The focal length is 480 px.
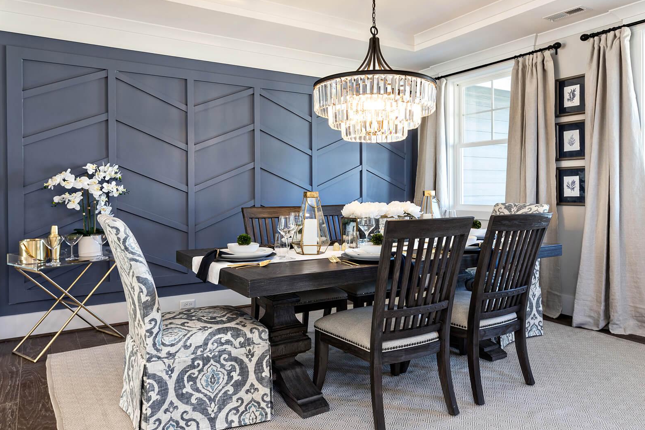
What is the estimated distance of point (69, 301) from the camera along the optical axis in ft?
12.4

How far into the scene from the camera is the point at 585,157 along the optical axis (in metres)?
3.75

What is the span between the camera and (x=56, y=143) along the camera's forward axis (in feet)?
12.0

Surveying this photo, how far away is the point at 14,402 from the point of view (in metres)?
2.53

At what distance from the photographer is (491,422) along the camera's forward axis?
2.16 metres

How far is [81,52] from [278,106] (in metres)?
1.66

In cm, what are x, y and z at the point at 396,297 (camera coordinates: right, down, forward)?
(43, 47, 278)

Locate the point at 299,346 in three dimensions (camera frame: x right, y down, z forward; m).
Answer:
(-0.11, 0.65, 2.41)

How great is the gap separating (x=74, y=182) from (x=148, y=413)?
6.79 ft

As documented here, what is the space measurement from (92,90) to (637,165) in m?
4.09

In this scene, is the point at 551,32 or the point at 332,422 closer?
the point at 332,422

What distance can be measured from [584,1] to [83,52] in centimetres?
371

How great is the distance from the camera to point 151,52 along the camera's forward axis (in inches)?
157

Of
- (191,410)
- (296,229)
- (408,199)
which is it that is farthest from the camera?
(408,199)

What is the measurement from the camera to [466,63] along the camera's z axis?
480 centimetres

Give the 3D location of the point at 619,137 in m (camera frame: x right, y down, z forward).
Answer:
(2.19, -0.57, 3.46)

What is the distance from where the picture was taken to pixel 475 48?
452 centimetres

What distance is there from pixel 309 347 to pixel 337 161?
113 inches

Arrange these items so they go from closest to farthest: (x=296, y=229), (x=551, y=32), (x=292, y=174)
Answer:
(x=296, y=229)
(x=551, y=32)
(x=292, y=174)

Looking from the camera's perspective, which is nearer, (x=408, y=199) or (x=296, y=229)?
(x=296, y=229)

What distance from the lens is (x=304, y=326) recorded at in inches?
95.6

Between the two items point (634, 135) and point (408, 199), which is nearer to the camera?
point (634, 135)

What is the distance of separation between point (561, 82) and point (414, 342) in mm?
2923
